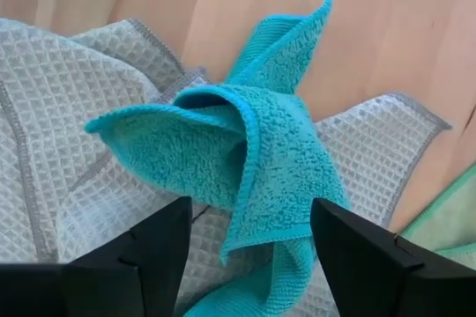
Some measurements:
Q1. The teal towel @ column 270, row 173 stays put while the cloth @ column 448, row 230 is moved to it. Is that move closer to the camera or farther from the camera?
A1. closer

Q2. Please say which way the cloth @ column 448, row 230 must be moved horizontally for it to be centred in this photo.
A2. left

Q3. If the robot picked up the teal towel @ column 270, row 173, would it need to carry it left or right to reach the cloth @ column 448, row 230?
A3. right

Q4. To head to the teal towel @ column 270, row 173, should the cloth @ column 448, row 230 move down or up in the image?
A4. up

